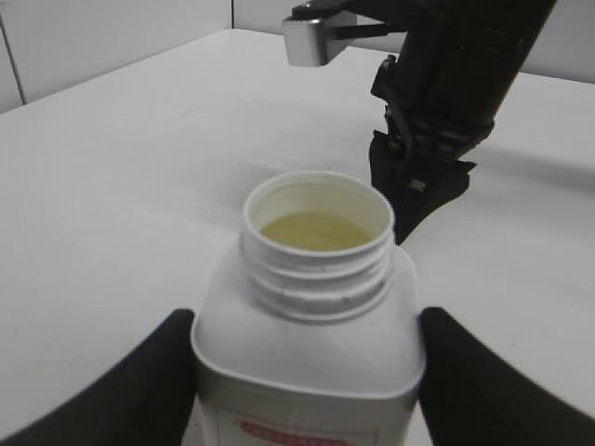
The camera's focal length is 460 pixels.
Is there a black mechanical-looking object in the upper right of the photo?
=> Yes, there is a black mechanical-looking object there.
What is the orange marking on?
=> The orange marking is on the front of the white bottle, below its neck.
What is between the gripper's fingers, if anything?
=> A white open-topped bottle
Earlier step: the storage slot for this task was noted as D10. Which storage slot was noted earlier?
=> Slot D10
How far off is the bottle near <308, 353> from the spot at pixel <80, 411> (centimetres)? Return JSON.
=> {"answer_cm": 4.3}
